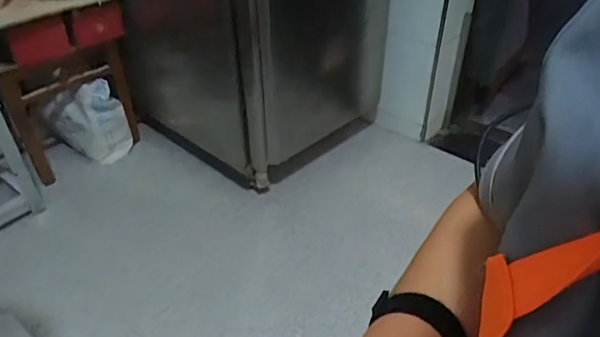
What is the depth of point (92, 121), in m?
1.583
